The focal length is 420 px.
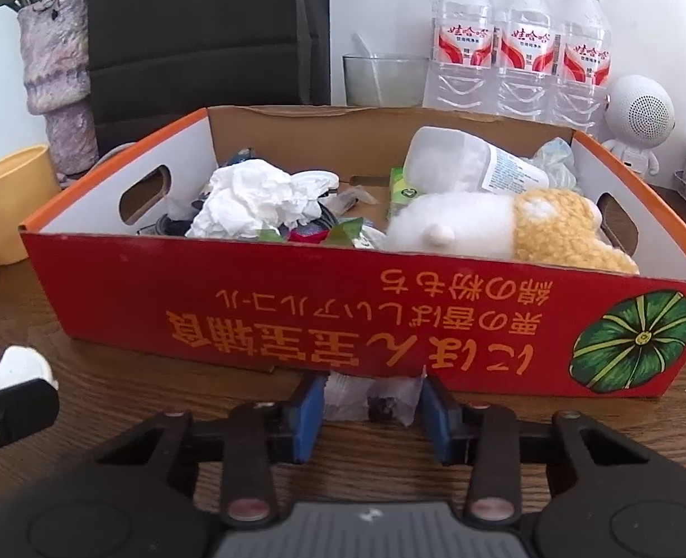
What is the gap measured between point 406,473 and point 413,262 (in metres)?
0.078

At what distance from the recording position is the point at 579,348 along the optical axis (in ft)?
0.467

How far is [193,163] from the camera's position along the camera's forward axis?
32.8 cm

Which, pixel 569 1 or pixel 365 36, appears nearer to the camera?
pixel 569 1

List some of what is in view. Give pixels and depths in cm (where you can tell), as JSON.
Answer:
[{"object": "plastic jar", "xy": [460, 160], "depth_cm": 22.2}, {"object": "white speaker", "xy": [642, 110], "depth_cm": 30.7}, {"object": "red cardboard box", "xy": [371, 311], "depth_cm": 14.7}, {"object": "plush toy", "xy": [505, 227], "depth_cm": 19.6}, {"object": "clear plastic wrapper", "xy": [365, 395]}]

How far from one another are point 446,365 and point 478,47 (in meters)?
0.321

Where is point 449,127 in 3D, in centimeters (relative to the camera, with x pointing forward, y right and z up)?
(31.5, 8.5, 12.4)

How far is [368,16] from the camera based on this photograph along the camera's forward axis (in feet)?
1.270

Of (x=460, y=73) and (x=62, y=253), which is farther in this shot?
(x=460, y=73)

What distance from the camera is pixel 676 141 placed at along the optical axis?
1.210ft

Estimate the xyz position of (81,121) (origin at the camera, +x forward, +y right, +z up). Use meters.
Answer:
(0.422, -0.334, 0.199)

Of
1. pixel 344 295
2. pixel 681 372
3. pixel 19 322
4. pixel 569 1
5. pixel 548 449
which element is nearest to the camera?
pixel 548 449

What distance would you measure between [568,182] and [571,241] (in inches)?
4.53

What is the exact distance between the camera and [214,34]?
1.060 feet

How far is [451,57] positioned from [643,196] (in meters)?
0.237

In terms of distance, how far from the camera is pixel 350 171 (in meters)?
0.351

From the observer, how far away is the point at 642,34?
31.3 cm

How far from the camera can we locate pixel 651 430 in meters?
0.141
